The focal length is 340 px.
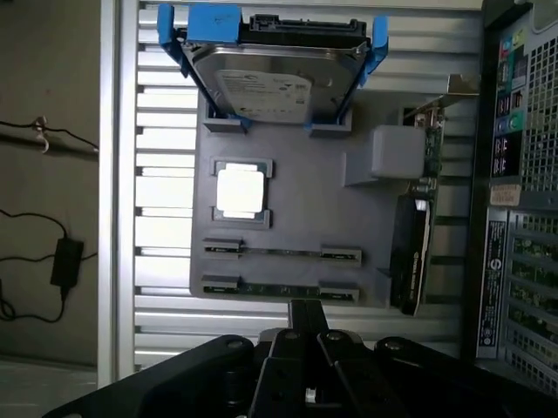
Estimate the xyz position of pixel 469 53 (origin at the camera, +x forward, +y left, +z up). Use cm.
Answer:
(32.7, -18.4, 15.4)

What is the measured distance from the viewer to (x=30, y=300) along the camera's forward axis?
124.6cm

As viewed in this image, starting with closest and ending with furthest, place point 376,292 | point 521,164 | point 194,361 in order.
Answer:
point 194,361
point 521,164
point 376,292

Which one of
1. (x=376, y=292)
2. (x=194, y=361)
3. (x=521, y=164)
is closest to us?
(x=194, y=361)

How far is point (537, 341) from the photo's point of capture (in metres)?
0.276

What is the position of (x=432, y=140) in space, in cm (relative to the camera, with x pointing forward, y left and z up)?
(25.6, -11.6, 5.4)

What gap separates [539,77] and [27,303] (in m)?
1.557

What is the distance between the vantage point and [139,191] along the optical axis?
1.112ft

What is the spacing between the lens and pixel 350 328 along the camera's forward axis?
1.111 ft

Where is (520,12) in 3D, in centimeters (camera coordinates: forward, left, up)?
(27.6, -19.6, 16.3)

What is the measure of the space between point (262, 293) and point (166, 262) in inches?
3.99

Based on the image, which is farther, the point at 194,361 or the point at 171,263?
the point at 171,263

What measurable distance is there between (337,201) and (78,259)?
3.939 feet

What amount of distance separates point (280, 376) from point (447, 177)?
1.011 feet

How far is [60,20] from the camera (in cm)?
119.3

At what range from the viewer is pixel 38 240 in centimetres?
123.0

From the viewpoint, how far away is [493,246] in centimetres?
31.5

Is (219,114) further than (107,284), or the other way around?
(107,284)

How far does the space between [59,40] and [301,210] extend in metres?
1.322

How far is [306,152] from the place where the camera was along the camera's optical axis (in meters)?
0.325

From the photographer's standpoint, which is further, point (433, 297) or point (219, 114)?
point (433, 297)

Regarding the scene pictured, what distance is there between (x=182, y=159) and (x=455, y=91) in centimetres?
24.1

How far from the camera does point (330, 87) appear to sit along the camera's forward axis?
0.222 meters
